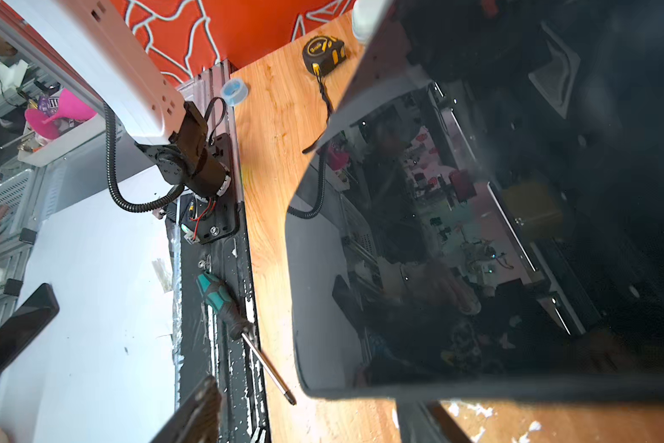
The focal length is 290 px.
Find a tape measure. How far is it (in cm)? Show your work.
Pixel: (324, 51)
Opposite edges: (307, 67), (338, 39)
Size in pixels = sqrt((338 - 307)^2 + (67 - 39)^2) = 42 px
Physical size ≈ 6.8 cm
Depth = focal length * physical size / size in pixels = 290 * 6.8 / 42 = 47.0 cm
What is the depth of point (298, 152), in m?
0.468
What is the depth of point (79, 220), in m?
0.599
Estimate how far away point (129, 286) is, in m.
0.478
